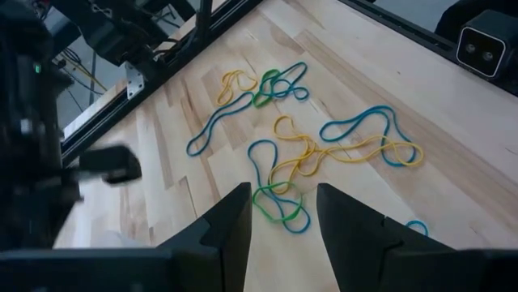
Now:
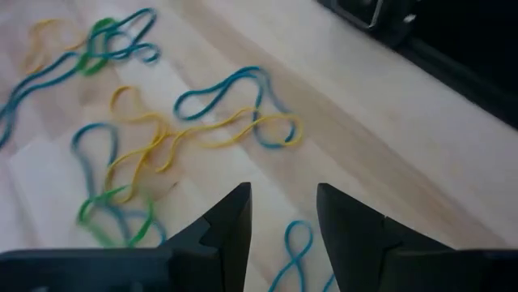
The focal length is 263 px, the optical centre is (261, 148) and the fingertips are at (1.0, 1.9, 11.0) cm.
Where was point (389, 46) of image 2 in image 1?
[510, 93]
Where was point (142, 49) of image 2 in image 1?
[296, 91]
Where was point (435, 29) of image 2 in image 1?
out of view
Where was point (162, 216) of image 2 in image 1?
[308, 205]
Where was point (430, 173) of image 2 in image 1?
out of view
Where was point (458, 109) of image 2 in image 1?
out of view
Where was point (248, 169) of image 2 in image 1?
[375, 180]
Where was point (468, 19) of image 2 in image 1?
out of view
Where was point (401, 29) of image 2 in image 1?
out of view
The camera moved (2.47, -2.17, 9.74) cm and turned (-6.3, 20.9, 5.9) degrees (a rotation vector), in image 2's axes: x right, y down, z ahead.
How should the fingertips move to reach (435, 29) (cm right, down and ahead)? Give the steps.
Same point in image 1: out of view, so can't triangulate
Depth by eye ≈ 19.4 cm
Right of the camera ≈ 13.0 cm
Down from the camera ≈ -8.9 cm
Offset = (right, down, depth) - fingertips = (13.0, -8.9, 19.4) - (1.0, 1.9, 11.0) = (12.0, -10.8, 8.4) cm
Would the fingertips close on that exact spot? no
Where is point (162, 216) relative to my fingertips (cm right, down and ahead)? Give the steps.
Same point in image 1: (308, 205)
Lens distortion: small
Corrected for the turn = (308, 205) rotated by (6.3, -20.9, -5.9) degrees = (215, 175)
Parallax in x = 215 - 162 = 53 px
Pixels from centre = 215 - 261 = -46 px
Depth = (focal length × move right - pixels from centre × move ahead) / parallax = (263 × 2.47 - (-46) × 9.74) / 53 = (649.61 - (-448.04)) / 53 = 1097.65 / 53 = 20.7 cm
Right of the camera = (x - centre x) × depth / focal length = (162 - 261) × 20.7 / 263 = -7.8 cm
Down from the camera = (y - centre y) × depth / focal length = (216 - 148) × 20.7 / 263 = 5.4 cm
Offset = (right, down, depth) - fingertips = (-7.8, 5.4, 20.7) - (1.0, 1.9, 11.0) = (-8.8, 3.5, 9.7) cm
Would the fingertips close on that exact spot? no
